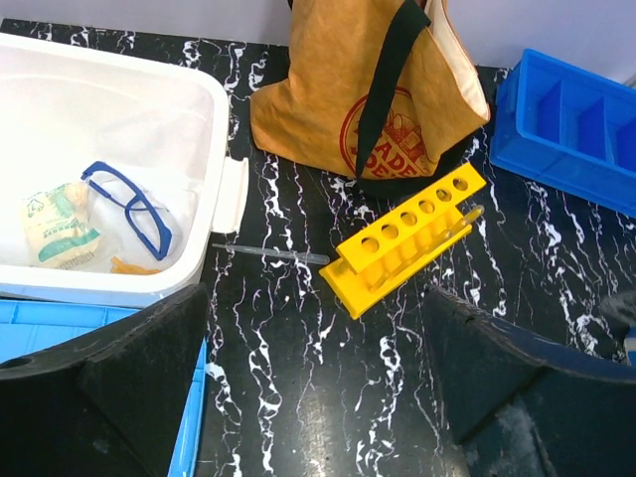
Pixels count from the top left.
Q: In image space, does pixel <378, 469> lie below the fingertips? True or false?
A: True.
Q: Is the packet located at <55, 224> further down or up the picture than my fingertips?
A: The packet located at <55, 224> is further up in the picture.
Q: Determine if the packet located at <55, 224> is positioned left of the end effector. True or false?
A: true
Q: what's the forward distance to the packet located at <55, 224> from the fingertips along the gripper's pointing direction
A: The packet located at <55, 224>: 22 cm.
